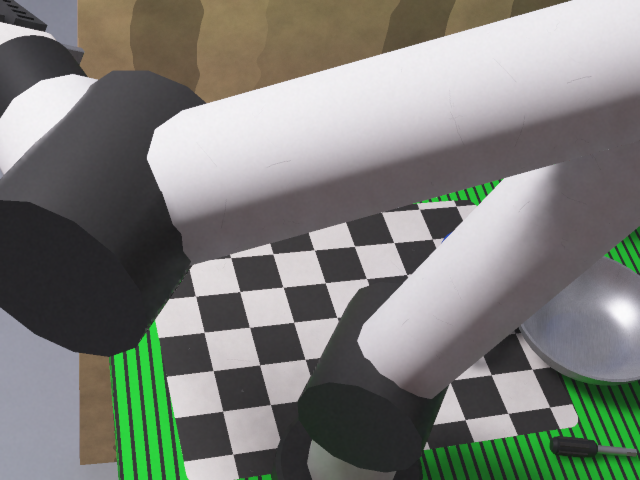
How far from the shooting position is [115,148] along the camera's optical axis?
0.47 metres

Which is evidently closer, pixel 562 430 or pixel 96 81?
pixel 96 81

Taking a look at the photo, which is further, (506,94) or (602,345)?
(602,345)

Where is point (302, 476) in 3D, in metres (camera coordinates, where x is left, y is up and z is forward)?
(0.014, -0.195, 0.867)

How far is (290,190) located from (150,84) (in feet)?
0.30

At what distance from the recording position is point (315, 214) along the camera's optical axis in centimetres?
48.7

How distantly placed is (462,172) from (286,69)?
82.7cm

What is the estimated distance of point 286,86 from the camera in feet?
1.62

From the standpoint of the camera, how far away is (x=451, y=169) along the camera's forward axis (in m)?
0.48

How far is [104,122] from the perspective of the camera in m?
0.48

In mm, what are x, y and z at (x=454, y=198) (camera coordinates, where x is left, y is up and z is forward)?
(-149, 46, 1171)

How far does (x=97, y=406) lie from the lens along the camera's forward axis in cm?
175.5

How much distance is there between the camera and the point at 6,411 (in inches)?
76.07

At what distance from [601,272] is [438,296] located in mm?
471

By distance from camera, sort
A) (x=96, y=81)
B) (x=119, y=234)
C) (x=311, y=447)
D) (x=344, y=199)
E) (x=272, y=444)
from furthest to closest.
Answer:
(x=272, y=444), (x=311, y=447), (x=96, y=81), (x=344, y=199), (x=119, y=234)

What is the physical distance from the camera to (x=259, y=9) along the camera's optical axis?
1.21m

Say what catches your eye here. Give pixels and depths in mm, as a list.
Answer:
- screwdriver (585, 448): 956 mm

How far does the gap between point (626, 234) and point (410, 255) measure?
523 mm
